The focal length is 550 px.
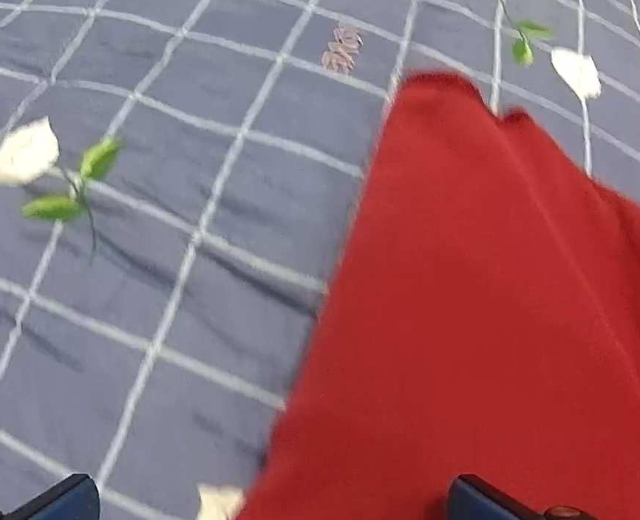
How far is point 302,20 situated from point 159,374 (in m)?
0.25

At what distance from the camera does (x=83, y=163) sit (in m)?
0.27

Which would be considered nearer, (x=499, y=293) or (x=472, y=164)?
(x=499, y=293)

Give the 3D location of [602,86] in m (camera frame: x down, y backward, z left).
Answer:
(-0.141, -0.369, -0.217)

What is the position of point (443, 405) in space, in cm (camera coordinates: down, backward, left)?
(5.9, -21.6, -5.1)

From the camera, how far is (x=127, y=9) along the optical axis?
13.17 inches

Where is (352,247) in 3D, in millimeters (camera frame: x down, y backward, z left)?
(-6, -247, -15)

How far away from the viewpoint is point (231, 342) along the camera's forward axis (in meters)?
0.24

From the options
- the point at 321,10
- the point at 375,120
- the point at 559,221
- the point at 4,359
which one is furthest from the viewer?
the point at 321,10

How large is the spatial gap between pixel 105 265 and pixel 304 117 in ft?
0.45

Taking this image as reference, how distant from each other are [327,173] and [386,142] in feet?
0.12

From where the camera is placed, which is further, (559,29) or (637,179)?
(559,29)

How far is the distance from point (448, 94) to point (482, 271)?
11.1 centimetres

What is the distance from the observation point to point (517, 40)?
0.37m

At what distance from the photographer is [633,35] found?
40.7 centimetres

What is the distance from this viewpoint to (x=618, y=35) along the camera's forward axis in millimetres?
400

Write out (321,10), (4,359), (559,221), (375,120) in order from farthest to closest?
(321,10), (375,120), (559,221), (4,359)

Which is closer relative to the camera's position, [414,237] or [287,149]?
[414,237]

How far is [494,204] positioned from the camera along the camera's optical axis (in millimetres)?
270

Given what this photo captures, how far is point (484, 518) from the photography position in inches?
4.56

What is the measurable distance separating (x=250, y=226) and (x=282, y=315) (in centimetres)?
4.8

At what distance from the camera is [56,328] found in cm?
23.2

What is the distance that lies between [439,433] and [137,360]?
135 mm
